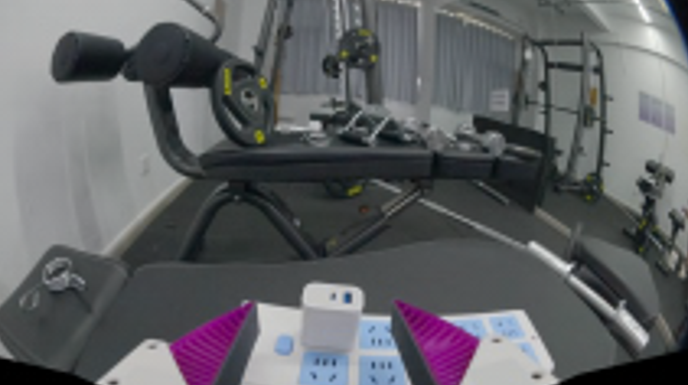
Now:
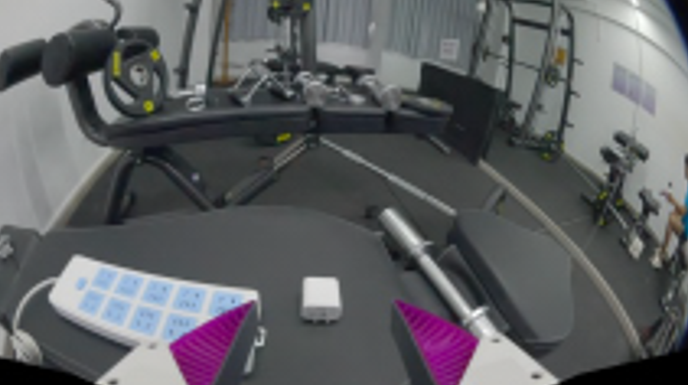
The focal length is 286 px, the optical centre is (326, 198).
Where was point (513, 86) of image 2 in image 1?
[551, 132]
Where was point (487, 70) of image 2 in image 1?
[528, 118]
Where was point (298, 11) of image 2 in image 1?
[365, 62]
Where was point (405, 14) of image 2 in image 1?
[449, 67]
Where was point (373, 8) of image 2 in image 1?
[418, 62]
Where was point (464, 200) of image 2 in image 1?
hidden
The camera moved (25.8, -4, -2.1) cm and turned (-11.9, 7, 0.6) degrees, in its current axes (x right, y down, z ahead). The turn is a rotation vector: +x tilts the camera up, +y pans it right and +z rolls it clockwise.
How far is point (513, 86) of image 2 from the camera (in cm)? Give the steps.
In image 1: (551, 132)
Lens distortion: too large to triangulate
Estimated depth ~ 399.0 cm
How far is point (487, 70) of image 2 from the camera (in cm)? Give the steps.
In image 1: (528, 118)
Lens distortion: too large to triangulate
Estimated depth ~ 408.0 cm
